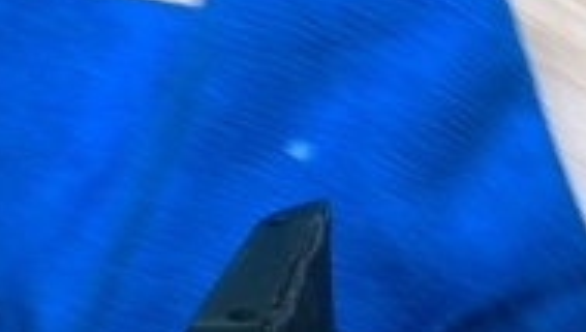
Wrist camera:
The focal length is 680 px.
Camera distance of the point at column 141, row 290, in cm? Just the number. 11.9
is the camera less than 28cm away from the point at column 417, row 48 yep
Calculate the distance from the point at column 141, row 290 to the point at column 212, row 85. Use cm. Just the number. 4.3
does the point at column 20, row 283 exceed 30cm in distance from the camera nope
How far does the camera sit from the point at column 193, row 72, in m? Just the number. 0.143
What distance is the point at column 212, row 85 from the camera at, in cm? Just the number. 14.0
